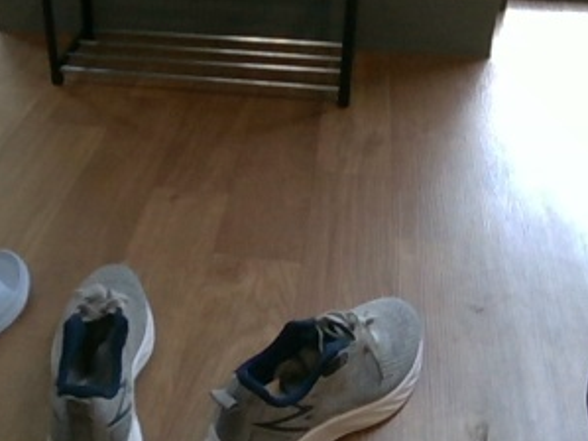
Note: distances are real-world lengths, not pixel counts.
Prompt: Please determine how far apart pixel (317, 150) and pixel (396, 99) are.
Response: 220 mm

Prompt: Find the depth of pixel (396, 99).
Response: 1285 mm

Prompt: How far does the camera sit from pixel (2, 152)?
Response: 1081 mm

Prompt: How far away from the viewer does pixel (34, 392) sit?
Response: 737 mm

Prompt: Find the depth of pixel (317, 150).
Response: 1135 mm

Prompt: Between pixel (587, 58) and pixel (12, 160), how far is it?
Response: 1009 mm

